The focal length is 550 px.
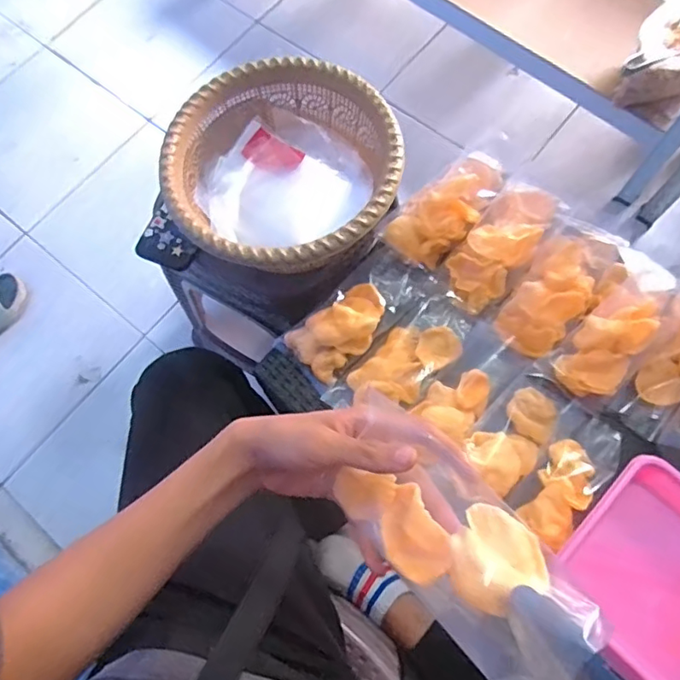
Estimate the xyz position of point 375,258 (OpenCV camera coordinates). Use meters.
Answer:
(0.045, -0.103, 0.696)

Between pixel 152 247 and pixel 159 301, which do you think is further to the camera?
pixel 159 301

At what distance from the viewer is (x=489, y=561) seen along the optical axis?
1.013ft

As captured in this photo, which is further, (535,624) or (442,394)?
(442,394)

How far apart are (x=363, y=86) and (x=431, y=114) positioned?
2.597 ft

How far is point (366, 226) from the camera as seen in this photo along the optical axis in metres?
0.59

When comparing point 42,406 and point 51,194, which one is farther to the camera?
point 51,194

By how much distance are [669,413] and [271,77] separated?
0.61 meters

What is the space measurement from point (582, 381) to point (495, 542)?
1.215 ft

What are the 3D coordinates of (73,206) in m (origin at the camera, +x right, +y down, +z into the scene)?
(-0.620, -0.311, 1.280)

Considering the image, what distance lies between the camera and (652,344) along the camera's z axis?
630 millimetres

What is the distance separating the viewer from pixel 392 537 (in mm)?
363

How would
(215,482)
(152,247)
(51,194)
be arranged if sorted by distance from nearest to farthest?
(215,482), (152,247), (51,194)

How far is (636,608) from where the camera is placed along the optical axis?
22.17 inches

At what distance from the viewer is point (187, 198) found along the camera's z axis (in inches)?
24.93

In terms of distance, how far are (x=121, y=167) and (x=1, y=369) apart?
0.53 meters

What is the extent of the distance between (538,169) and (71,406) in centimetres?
119.7

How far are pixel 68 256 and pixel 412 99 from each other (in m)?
0.90

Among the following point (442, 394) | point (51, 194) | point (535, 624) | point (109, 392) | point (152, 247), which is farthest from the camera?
point (51, 194)

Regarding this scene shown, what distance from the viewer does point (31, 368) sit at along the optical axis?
117.9 cm

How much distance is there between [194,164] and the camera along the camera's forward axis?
26.03 inches

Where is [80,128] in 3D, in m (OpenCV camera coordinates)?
(-0.627, -0.511, 1.329)

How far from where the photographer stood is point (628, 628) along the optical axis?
56.0cm
